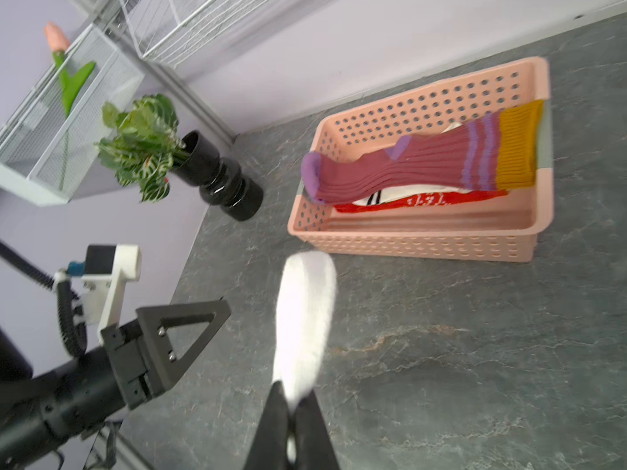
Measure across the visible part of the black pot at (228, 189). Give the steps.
Physical size: about 17.3 cm
Edges: (188, 156), (257, 210)
Size in the image = sqrt((257 - 188)^2 + (210 - 156)^2) = 88 px
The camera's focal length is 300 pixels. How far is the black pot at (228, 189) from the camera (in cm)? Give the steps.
Depth = focal length * physical size / size in the image = 300 * 17.3 / 88 = 59.0 cm
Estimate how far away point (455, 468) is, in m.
0.28
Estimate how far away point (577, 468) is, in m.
0.24
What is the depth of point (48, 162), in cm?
44.7
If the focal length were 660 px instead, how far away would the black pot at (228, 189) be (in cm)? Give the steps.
Depth = focal length * physical size / size in the image = 660 * 17.3 / 88 = 129.8 cm
